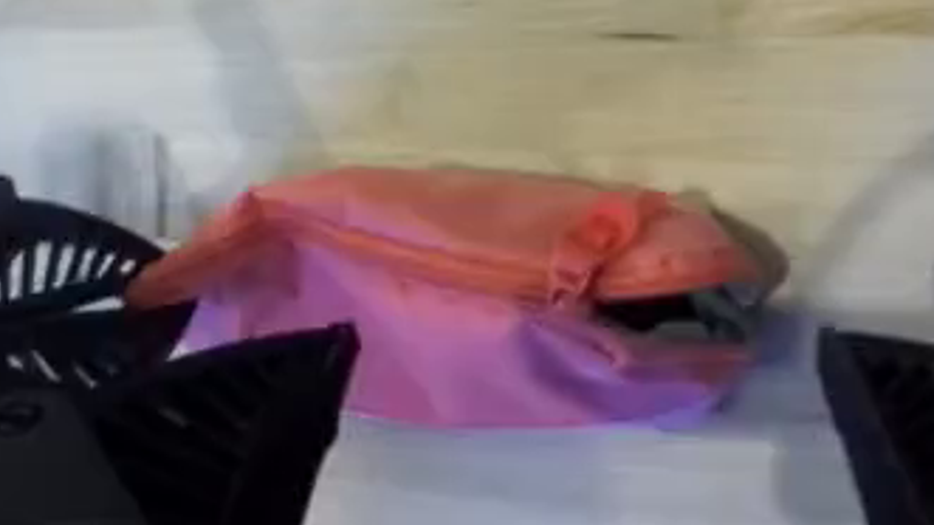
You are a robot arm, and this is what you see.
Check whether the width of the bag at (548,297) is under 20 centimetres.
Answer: Yes
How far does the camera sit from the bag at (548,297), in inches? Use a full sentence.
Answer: In camera coordinates, the bag at (548,297) has a depth of 11.7 inches.
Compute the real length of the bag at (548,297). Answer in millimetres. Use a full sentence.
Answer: Judging from the image, the bag at (548,297) is about 212 millimetres long.
